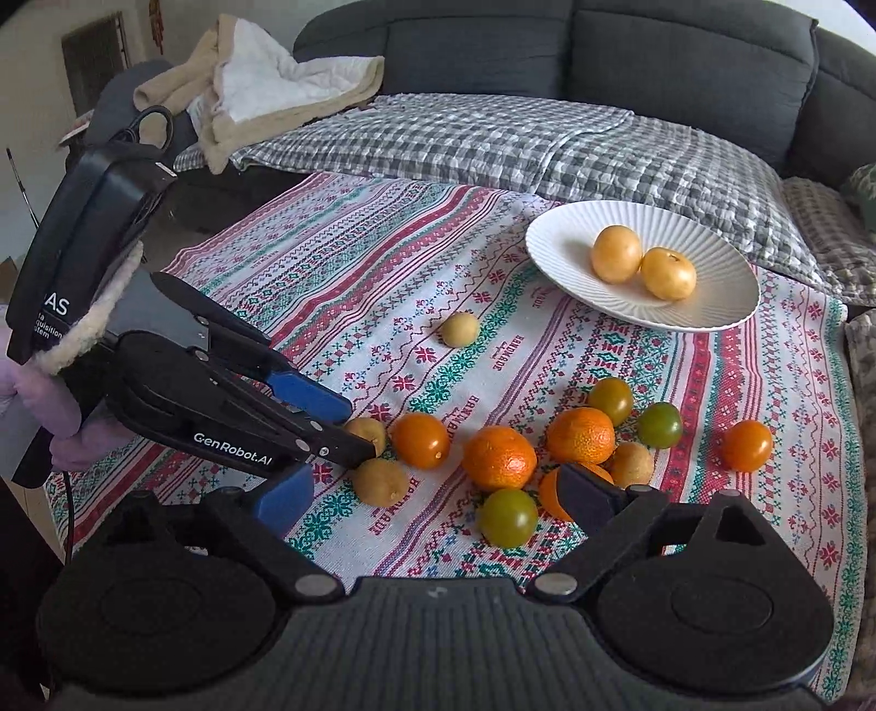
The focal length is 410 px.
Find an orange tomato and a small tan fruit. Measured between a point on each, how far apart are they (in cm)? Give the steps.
Orange tomato: at (421, 440), depth ~ 21.8 cm
Small tan fruit: at (381, 482), depth ~ 20.7 cm
Gap in the image plane ~ 2.9 cm
Depth gap = 21.8 - 20.7 = 1.1 cm
Straight-line distance = sqrt(gap in the image plane**2 + depth gap**2) = sqrt(2.9**2 + 1.1**2) = 3.1 cm
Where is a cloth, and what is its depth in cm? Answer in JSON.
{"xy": [245, 87], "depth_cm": 95.4}
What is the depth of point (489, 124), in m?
0.53
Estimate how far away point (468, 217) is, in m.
0.44
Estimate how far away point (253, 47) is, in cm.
106.1
